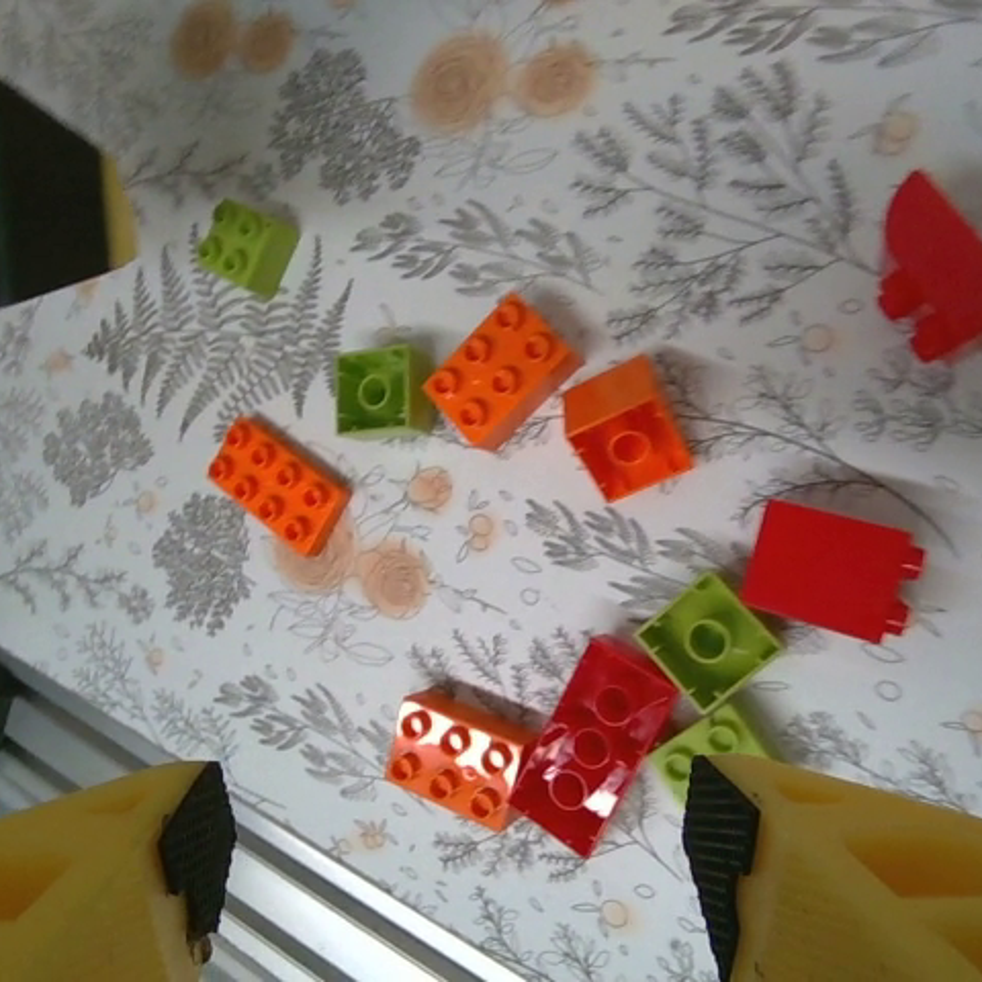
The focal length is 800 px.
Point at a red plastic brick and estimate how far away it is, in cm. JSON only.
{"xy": [827, 571], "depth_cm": 21.9}
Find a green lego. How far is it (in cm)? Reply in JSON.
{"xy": [704, 639], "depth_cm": 24.5}
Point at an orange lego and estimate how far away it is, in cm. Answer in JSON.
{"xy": [514, 363], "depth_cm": 27.8}
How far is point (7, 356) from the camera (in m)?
0.43
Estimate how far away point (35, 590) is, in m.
0.40
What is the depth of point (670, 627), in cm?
25.0
